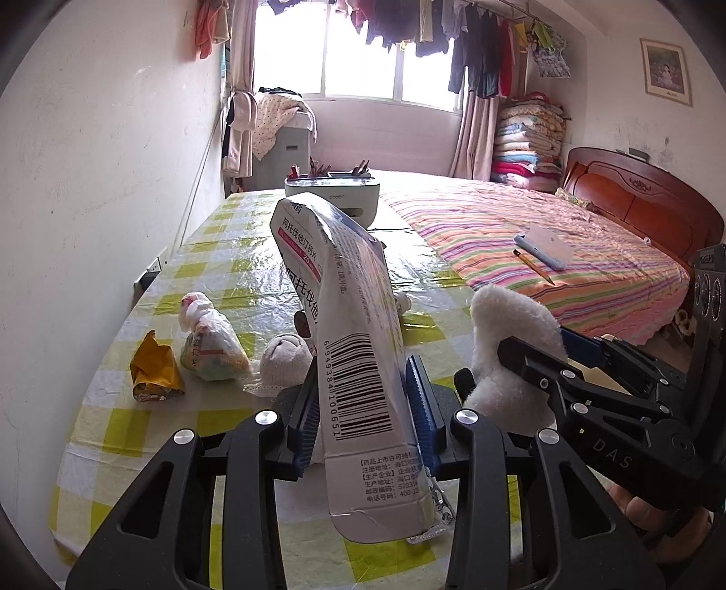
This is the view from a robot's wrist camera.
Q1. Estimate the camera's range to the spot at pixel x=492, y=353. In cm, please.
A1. 15.0

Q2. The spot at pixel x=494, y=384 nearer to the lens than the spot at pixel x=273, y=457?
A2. no

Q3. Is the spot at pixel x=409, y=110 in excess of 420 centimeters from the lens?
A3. no

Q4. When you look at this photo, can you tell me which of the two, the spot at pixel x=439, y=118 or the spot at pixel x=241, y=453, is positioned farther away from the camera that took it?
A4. spot at pixel x=439, y=118

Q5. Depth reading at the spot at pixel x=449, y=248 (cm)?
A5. 61.3

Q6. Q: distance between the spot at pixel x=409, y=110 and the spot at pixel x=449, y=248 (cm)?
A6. 257.4

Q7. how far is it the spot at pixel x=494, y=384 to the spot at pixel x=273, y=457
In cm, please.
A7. 11.9

